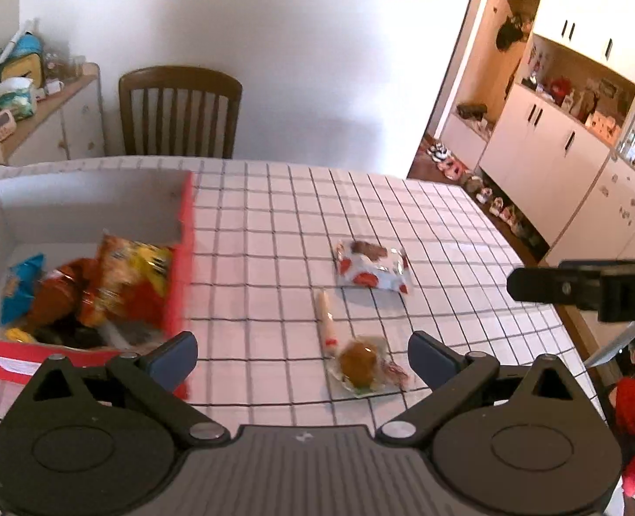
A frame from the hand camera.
From where this photo was taken, how far away is the point at (521, 352)? Tell me briefly.
About 0.37 m from the camera.
Check whether the distance from the camera to the point at (531, 212) is below 4.4 m. Write 1 for yes and 0 for no.
1
0.6 m — is the point at (334, 384) closer than that to the camera? Write 1 for yes and 0 for no.
1
Please report the distance between the lens and the point at (156, 85). Tell me briefly.
Approximately 0.87 m.
i need the depth for the point at (478, 74)
Answer in a sentence.
I'd say 2.40 m.
